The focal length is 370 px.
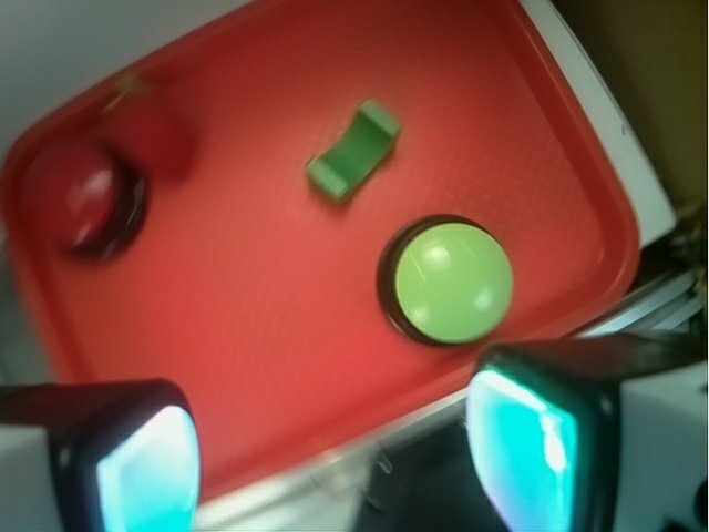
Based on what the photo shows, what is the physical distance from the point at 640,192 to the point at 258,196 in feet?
0.95

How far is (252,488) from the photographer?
0.24m

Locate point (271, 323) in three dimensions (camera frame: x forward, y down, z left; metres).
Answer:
(0.254, 0.036, 0.045)

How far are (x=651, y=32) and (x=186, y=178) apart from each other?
1.137 feet

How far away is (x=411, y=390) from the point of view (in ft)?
0.78

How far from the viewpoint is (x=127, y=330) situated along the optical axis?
257 millimetres

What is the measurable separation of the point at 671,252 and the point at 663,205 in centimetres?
3.7

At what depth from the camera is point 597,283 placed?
0.24 metres

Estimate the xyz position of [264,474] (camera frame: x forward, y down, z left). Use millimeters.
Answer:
(239, 136, 48)

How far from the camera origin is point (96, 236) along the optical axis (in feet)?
0.80

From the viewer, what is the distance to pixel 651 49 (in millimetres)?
227

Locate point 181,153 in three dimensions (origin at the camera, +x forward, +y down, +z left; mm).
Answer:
(257, -84, 111)

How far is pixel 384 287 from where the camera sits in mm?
234

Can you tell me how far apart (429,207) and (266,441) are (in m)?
0.20

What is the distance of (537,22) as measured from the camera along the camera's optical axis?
0.27 m

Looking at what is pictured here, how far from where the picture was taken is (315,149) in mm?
260

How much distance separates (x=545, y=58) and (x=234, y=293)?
0.28 metres

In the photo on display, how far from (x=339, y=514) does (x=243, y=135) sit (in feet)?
0.90
